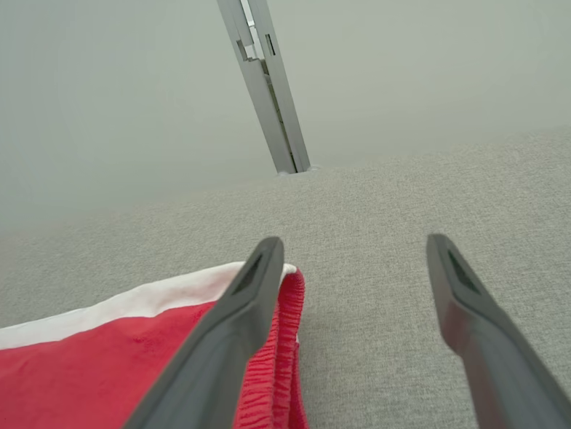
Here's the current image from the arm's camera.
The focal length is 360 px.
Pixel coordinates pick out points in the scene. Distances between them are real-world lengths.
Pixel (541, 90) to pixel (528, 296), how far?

23.3 inches

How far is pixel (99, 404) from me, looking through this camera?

8.7 inches

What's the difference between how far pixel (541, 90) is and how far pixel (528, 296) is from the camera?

15.8 inches

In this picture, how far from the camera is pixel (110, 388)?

8.9 inches

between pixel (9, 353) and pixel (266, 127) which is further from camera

Pixel (266, 127)

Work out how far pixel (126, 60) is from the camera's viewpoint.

27.9 inches

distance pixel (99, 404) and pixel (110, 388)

0.4 inches

